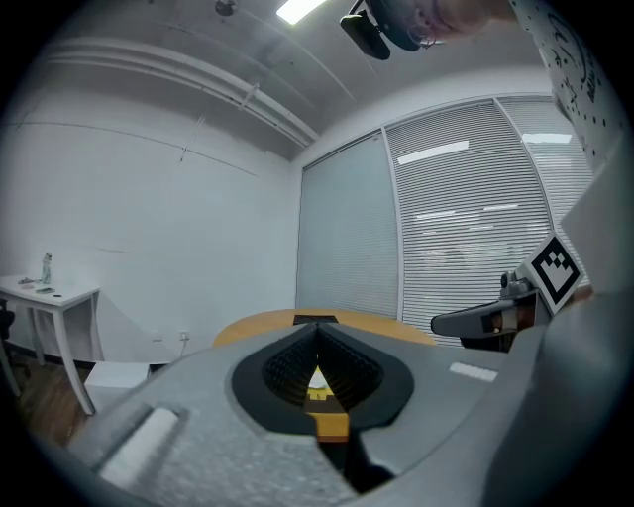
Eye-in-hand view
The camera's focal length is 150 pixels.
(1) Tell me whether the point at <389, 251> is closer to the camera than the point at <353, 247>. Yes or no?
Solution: yes
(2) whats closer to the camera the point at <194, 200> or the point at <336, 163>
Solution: the point at <194, 200>
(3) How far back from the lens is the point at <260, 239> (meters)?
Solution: 1.66 m
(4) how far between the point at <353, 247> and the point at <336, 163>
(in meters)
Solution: 0.95 m
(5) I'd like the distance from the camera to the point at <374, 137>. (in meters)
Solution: 1.19 m
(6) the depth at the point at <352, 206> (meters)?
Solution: 1.30 m
